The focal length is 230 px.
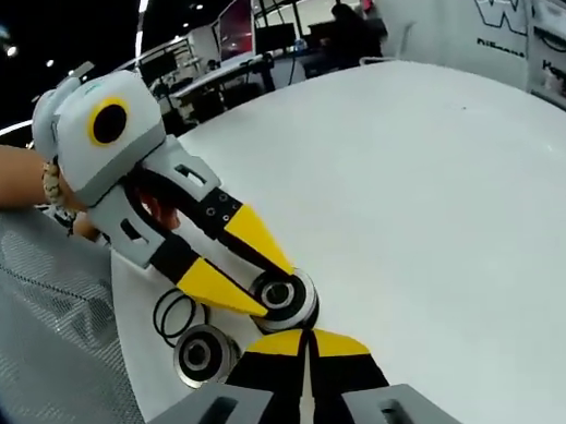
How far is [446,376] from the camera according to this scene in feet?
0.246

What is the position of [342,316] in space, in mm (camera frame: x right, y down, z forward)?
(34, 62, 123)

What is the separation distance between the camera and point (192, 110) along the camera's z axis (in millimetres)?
3281

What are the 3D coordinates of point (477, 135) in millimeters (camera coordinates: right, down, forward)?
(265, -110, 222)

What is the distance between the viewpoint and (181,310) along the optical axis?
0.505 feet

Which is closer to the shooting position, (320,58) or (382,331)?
(382,331)

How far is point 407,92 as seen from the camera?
1.295ft

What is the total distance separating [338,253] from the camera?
15.7 centimetres

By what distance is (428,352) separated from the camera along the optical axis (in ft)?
0.293

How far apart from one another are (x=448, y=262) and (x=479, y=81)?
2.537 feet

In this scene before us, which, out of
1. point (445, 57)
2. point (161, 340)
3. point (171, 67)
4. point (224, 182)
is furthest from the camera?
point (171, 67)

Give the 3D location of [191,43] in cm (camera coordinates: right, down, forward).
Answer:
(-212.3, -366.8, 376.2)

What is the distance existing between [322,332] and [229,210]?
0.083 meters

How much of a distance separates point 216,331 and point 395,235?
136 mm

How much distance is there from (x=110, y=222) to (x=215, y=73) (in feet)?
1.858

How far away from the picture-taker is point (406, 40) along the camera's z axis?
4.400 ft

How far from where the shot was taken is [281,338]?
0.298ft

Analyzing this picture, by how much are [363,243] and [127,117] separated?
17.5 cm

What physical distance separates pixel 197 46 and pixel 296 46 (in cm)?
358.0

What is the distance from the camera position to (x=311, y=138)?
298 mm

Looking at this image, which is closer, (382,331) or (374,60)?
(382,331)

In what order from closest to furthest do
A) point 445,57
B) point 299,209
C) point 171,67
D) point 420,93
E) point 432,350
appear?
point 432,350
point 299,209
point 420,93
point 445,57
point 171,67

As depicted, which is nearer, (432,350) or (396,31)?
(432,350)
